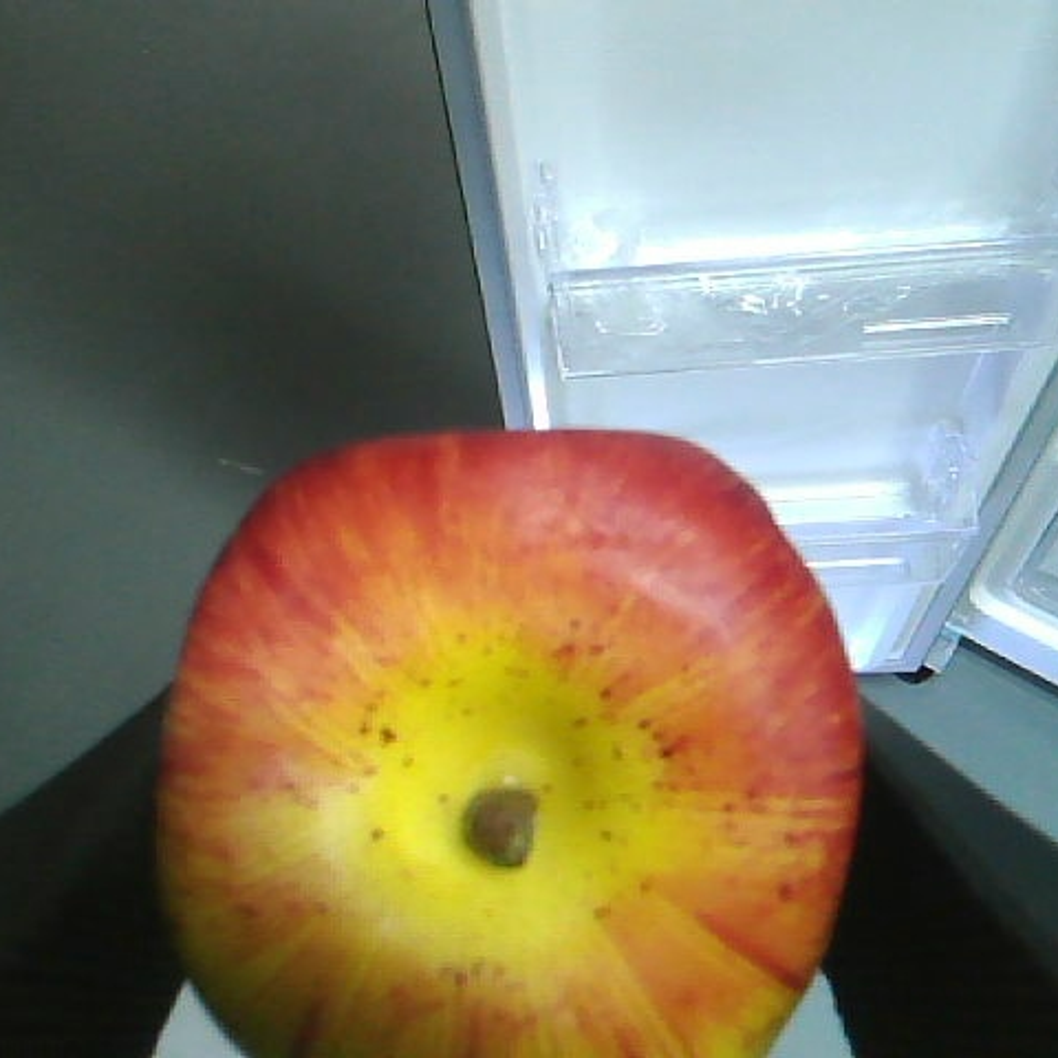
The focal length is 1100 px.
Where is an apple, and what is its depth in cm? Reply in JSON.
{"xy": [512, 750], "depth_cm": 10.0}
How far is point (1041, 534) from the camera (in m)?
1.02
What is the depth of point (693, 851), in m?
0.10
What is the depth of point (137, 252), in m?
1.66
